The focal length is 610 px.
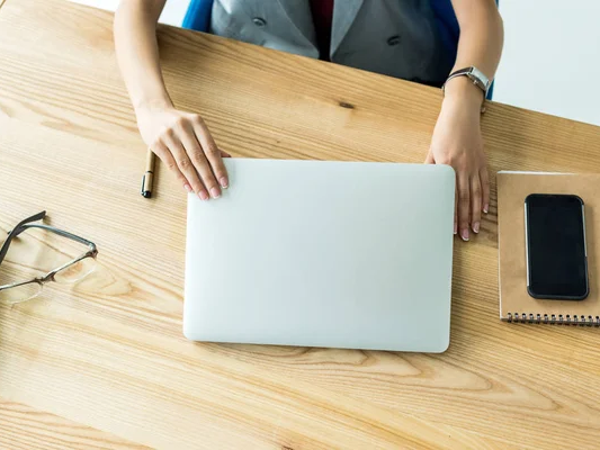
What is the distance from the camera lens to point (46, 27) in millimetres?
921

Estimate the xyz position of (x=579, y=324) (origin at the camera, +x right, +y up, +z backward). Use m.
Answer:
(0.35, -0.12, -0.76)

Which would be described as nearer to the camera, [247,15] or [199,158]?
[199,158]

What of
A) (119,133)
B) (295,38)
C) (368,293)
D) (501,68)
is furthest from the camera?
(501,68)

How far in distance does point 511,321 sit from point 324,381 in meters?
0.24

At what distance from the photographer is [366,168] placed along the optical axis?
75 centimetres

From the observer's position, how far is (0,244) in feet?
2.69

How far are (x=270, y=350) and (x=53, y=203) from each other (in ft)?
1.18

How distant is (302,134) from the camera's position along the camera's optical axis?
856 millimetres

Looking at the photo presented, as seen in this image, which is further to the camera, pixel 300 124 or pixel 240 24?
pixel 240 24

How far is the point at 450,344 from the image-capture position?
759mm

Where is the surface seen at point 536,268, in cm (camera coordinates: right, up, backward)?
(30, -5, -77)

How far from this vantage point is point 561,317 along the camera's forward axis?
76 cm

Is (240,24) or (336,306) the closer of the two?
(336,306)

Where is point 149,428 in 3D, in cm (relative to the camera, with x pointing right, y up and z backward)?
(-18, -24, -73)

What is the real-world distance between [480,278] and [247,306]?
0.98ft

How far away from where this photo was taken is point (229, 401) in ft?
2.43

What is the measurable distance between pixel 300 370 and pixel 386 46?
57cm

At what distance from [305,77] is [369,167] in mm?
211

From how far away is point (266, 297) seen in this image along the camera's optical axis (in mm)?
738

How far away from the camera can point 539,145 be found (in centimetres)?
85

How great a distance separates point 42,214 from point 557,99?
1.36 meters

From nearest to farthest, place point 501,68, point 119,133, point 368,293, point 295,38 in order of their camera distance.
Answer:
point 368,293 → point 119,133 → point 295,38 → point 501,68
